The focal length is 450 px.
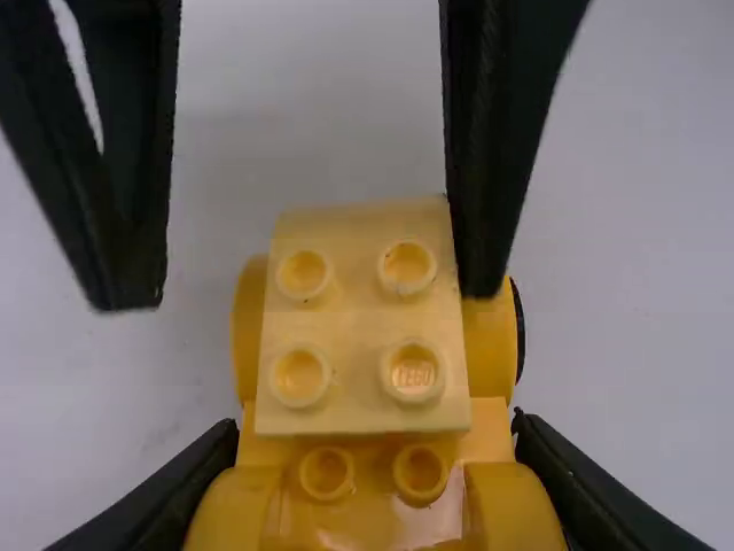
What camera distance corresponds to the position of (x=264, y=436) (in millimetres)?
67

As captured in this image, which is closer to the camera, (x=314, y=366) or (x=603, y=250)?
(x=314, y=366)

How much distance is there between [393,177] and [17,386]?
121mm

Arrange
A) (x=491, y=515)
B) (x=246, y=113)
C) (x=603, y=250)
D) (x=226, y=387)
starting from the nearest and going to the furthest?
(x=491, y=515)
(x=226, y=387)
(x=603, y=250)
(x=246, y=113)

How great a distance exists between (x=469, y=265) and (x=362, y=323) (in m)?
0.019

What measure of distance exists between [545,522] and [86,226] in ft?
0.248

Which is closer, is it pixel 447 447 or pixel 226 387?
pixel 447 447

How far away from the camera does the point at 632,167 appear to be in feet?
0.502

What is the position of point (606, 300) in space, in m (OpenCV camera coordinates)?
(0.064, 0.006, 0.123)

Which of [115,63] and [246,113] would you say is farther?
[246,113]

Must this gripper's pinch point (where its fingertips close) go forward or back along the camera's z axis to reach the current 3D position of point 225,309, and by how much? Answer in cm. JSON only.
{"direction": "forward", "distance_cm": 2.9}

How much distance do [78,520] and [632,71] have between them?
238 millimetres

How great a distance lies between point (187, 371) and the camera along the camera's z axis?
113 millimetres

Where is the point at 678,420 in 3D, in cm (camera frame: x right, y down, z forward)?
(7.1, 3.3, 10.4)

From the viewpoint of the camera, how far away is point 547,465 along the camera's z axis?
7.2cm

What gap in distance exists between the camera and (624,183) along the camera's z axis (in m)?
0.149

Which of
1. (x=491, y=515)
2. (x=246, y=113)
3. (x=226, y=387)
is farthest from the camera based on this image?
(x=246, y=113)

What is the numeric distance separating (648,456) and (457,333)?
0.066 meters

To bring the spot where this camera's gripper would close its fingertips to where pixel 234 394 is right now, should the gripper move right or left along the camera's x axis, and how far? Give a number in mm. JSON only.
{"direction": "left", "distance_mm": 35}

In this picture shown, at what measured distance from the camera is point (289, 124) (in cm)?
16.9

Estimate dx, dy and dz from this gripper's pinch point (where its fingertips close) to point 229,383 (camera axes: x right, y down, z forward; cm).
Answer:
(-3.7, -0.9, 1.7)

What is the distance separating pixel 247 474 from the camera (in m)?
0.070

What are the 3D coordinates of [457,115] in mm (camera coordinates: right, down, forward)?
(14, -28, 77)

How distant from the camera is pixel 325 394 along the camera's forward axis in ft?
0.214

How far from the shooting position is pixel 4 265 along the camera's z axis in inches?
5.26

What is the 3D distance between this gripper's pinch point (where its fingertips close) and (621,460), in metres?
0.055

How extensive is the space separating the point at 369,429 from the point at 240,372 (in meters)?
0.031
